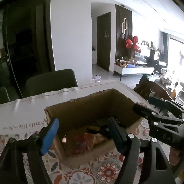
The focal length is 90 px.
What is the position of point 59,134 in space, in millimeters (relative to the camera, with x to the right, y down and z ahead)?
(-114, 153, 267)

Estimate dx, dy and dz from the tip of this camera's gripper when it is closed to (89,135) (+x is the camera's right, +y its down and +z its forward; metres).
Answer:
(0.008, 0.104, 0.136)

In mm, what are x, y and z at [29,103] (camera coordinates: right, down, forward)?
(-374, 68, 427)

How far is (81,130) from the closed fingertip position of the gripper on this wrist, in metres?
0.208

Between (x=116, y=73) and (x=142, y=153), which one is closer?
(x=142, y=153)

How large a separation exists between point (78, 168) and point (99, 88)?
1.569 feet

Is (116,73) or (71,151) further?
(116,73)

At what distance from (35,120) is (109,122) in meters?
0.379

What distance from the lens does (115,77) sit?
254.4 cm

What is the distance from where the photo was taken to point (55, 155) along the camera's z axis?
0.220m

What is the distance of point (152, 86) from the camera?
58.8 centimetres

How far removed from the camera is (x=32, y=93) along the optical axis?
0.500m

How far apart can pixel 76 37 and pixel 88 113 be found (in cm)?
117.3

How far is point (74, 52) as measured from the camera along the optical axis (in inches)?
46.23

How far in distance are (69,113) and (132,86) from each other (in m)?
2.181

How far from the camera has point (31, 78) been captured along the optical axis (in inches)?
19.22

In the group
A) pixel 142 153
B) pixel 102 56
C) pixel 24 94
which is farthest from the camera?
pixel 102 56

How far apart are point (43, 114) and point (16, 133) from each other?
0.182 meters

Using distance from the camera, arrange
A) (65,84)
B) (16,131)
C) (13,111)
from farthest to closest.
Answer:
(65,84), (13,111), (16,131)

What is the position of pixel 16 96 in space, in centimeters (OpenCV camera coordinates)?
(-138.3, 6.1, 115.3)

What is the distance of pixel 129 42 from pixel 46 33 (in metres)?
2.242

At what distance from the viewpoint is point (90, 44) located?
1.217 metres

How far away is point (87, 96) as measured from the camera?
0.846 ft

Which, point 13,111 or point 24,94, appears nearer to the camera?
point 13,111

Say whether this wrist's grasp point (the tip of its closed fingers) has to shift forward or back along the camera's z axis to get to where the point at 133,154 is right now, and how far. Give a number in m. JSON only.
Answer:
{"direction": "back", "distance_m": 0.079}

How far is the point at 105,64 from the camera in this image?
301.2 cm

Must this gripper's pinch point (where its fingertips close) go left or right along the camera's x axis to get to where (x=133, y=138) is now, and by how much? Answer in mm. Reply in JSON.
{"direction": "right", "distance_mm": 54}
